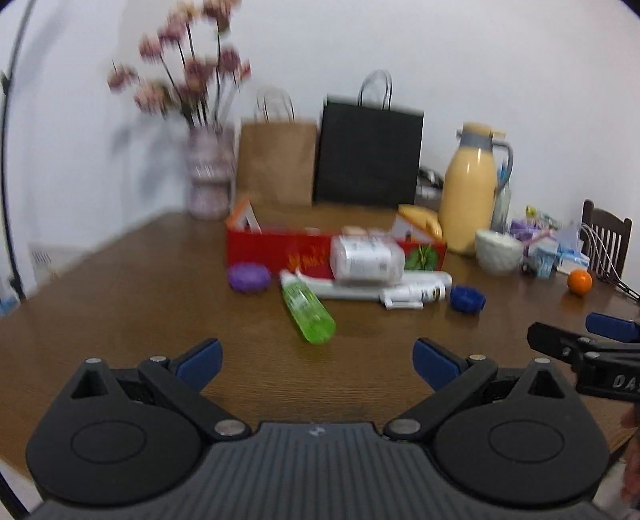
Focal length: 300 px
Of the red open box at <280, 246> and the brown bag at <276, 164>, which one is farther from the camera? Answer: The brown bag
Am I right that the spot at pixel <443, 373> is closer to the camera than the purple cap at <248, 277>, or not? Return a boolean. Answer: True
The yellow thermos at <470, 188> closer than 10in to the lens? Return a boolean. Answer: False
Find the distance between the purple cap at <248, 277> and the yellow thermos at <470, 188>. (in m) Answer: About 0.527m
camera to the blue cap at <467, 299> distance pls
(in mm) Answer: About 366mm
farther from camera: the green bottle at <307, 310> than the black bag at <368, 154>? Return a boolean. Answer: False
